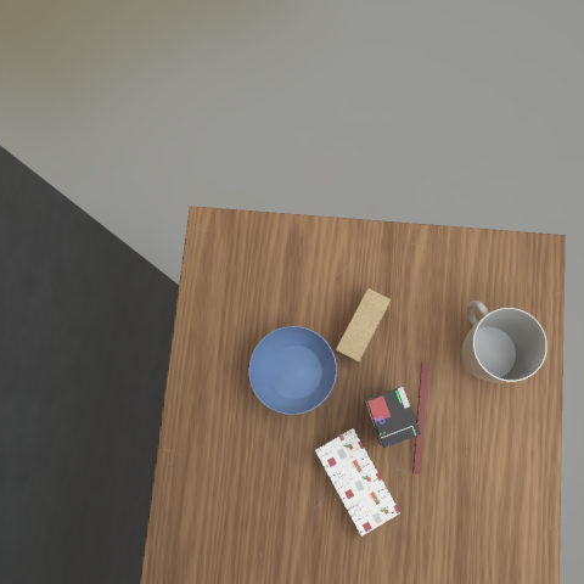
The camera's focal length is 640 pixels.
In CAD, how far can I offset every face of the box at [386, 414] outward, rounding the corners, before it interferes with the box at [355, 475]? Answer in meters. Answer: about 0.02m
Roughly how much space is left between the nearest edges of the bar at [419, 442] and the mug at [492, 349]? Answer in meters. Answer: about 0.05m
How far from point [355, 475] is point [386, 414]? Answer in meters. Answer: about 0.13m
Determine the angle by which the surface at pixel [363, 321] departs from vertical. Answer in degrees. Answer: about 90°
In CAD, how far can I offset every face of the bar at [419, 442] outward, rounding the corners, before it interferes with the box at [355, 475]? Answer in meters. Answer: about 0.05m
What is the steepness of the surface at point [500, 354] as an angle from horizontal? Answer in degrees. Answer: about 0°
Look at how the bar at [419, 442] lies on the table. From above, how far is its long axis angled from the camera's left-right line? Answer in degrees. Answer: about 83°
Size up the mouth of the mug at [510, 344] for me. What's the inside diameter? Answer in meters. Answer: about 0.10m
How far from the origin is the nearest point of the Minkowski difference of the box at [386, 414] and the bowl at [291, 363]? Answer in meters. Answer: about 0.05m
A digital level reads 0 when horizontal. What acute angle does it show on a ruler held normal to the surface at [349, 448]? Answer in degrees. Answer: about 90°
